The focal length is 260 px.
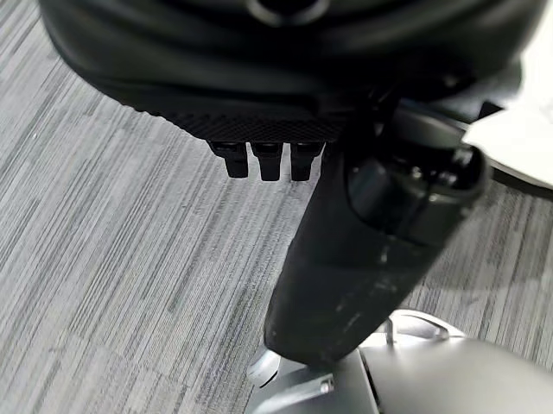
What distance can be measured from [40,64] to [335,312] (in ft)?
3.77

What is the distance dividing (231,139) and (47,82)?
1033 millimetres

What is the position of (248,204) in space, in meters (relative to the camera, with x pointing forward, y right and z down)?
(0.652, -0.104, -0.031)

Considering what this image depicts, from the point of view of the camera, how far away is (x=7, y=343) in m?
0.58

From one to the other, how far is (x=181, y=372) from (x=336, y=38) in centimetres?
68.6

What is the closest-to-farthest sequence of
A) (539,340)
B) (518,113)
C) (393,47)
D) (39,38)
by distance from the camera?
1. (393,47)
2. (518,113)
3. (539,340)
4. (39,38)

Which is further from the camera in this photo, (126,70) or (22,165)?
(22,165)

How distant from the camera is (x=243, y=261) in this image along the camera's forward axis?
2.035ft

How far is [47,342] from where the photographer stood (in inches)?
23.01

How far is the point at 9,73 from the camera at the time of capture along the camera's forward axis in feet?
2.52

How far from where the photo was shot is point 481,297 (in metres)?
0.59

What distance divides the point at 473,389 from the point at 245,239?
0.54 metres

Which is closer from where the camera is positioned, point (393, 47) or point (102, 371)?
point (393, 47)

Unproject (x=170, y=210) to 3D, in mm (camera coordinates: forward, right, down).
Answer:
(652, -297, -16)

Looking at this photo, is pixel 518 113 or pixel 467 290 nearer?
pixel 518 113

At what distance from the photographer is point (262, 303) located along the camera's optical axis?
0.60 metres

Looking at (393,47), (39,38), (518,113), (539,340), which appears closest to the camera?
(393,47)

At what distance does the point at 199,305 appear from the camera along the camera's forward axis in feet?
1.97

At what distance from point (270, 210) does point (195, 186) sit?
0.666 feet

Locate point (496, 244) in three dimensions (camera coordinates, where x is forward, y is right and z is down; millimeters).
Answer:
(619, 485, 64)

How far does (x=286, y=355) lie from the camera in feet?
0.34

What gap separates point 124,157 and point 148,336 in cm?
45.3

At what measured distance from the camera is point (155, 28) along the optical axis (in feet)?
0.14
